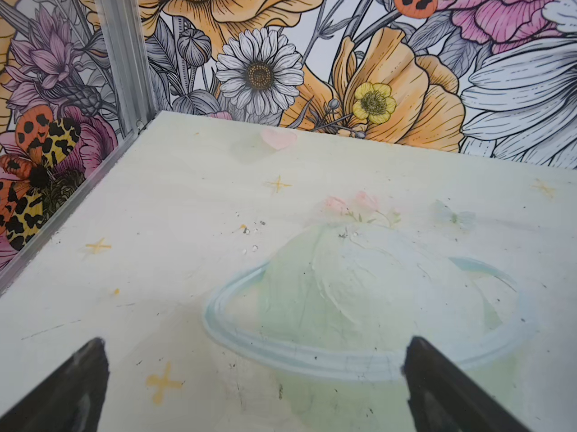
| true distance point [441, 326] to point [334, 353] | 0.09m |
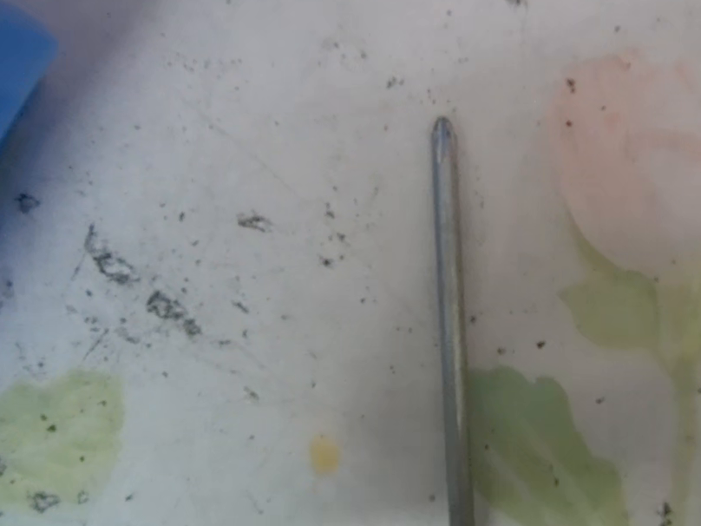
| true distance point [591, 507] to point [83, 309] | 0.12m |
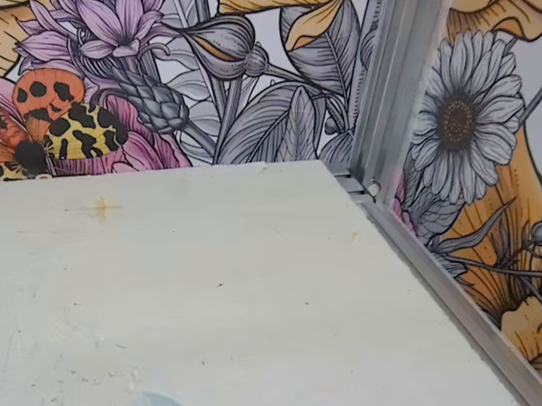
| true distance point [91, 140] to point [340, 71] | 0.23m |
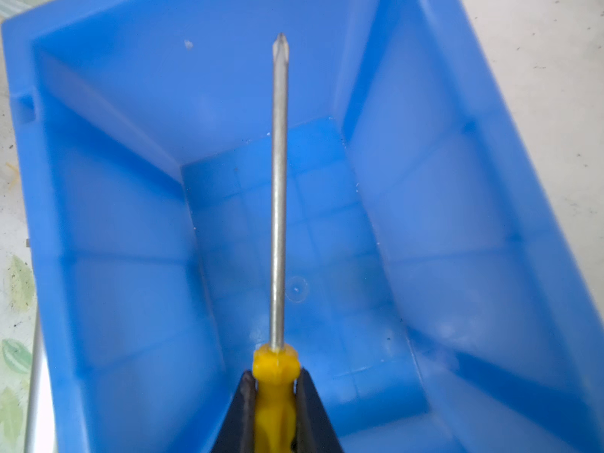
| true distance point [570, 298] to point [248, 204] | 0.16m |
